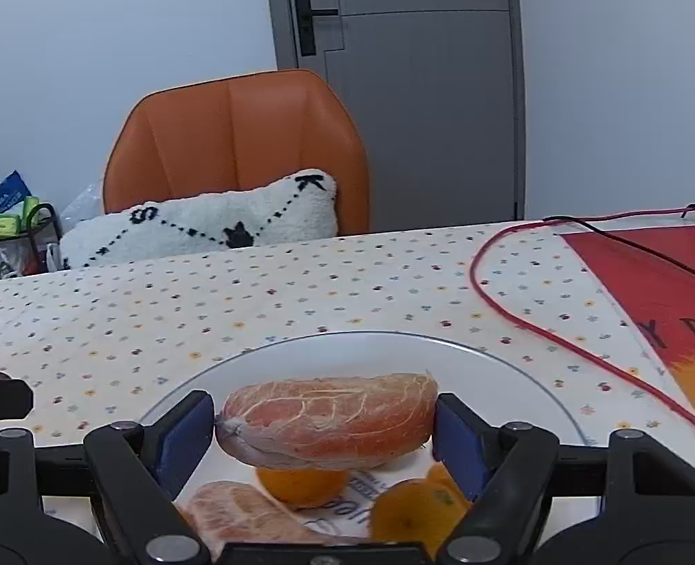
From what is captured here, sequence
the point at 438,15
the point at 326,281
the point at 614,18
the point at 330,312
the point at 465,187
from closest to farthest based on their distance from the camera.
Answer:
the point at 330,312 → the point at 326,281 → the point at 614,18 → the point at 438,15 → the point at 465,187

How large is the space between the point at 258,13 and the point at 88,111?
0.760 meters

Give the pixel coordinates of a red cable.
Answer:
(594, 359)

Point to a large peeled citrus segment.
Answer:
[327,428]

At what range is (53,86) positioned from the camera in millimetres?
1675

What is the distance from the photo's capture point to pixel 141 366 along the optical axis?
349mm

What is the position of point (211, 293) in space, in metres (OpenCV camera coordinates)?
(-0.120, 0.010, 0.444)

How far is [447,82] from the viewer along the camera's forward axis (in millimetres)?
1766

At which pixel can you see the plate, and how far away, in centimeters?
(503, 374), 24.8 centimeters

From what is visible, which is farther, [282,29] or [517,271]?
[282,29]

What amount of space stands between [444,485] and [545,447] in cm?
11.4

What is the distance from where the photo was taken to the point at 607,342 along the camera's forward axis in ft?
1.035

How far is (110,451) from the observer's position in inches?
3.14

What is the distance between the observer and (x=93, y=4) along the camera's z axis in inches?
61.07

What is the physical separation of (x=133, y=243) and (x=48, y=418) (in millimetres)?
536

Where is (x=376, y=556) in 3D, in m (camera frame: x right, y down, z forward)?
(0.004, 0.034, 0.057)

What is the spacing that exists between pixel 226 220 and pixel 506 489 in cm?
81.4

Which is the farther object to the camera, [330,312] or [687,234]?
[687,234]

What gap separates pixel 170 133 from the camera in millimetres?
897

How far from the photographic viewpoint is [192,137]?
2.990ft
